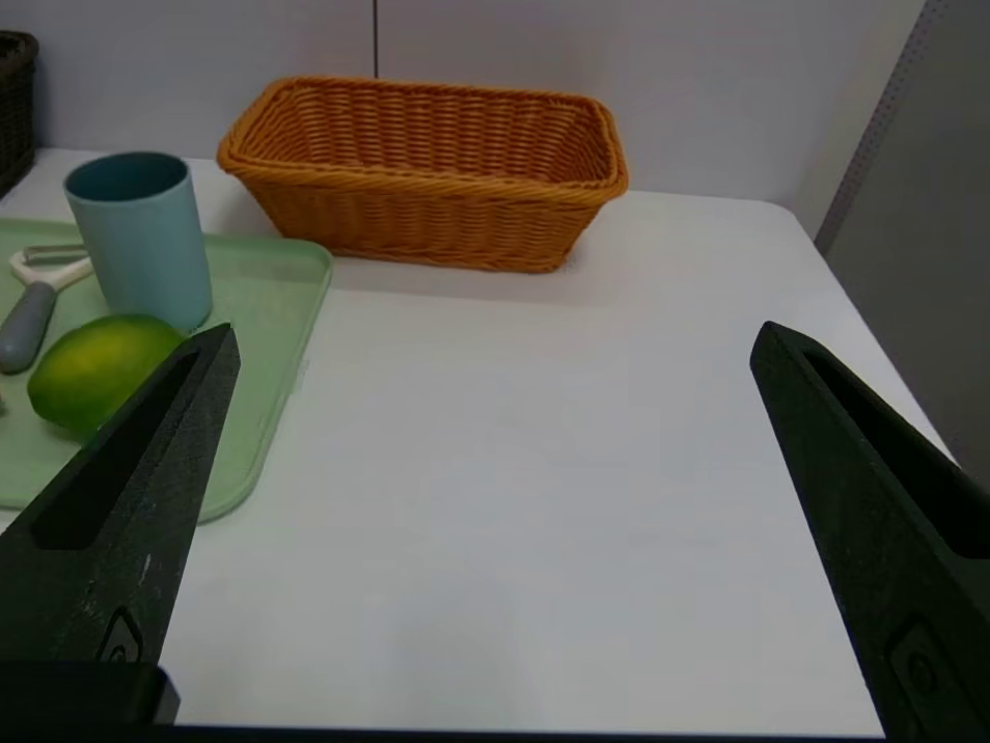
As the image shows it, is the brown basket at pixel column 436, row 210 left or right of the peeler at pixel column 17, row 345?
right
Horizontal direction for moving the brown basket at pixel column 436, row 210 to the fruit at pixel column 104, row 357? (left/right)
left
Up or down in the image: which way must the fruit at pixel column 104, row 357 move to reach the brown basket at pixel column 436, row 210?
up
